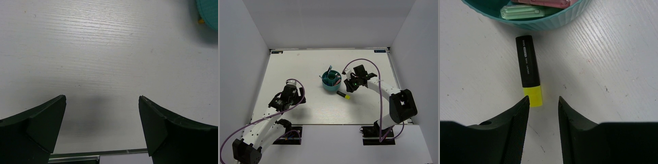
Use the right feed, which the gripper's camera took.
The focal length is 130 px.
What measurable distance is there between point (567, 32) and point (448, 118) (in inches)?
10.62

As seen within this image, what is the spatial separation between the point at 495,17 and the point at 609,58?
0.155m

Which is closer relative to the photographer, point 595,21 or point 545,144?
point 595,21

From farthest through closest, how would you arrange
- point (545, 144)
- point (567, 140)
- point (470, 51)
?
1. point (545, 144)
2. point (470, 51)
3. point (567, 140)

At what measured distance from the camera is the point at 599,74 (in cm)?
19.6

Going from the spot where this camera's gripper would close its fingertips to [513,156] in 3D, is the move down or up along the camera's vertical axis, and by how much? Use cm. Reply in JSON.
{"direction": "down", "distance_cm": 2.9}

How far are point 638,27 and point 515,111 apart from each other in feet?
0.610

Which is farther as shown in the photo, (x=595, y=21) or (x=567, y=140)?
(x=595, y=21)

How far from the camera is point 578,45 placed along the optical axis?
0.619ft

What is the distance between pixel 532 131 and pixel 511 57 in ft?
0.439

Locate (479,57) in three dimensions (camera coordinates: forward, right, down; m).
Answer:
(0.212, -0.111, -0.043)

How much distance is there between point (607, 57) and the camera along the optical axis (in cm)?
18.8

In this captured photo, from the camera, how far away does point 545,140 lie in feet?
0.787

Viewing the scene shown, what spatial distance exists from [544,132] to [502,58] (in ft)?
0.471

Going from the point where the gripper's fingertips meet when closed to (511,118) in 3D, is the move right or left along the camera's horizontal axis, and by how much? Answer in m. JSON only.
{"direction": "left", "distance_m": 0.017}

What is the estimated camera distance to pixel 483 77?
0.222 m

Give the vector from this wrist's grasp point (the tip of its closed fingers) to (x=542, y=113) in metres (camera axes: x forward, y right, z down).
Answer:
(0.076, -0.006, 0.033)

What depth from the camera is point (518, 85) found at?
0.713 ft

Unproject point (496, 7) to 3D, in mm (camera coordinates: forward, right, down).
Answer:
(140, -56, -82)

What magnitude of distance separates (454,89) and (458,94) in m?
0.010

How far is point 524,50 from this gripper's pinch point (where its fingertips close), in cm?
8.0

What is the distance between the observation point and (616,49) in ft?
0.603

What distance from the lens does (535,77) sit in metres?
0.198

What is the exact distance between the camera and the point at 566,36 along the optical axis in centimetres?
18.8

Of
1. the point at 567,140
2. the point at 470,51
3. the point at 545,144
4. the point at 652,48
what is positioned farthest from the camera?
the point at 545,144

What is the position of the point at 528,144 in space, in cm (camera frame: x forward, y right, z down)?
(24.7, -3.8, 11.1)
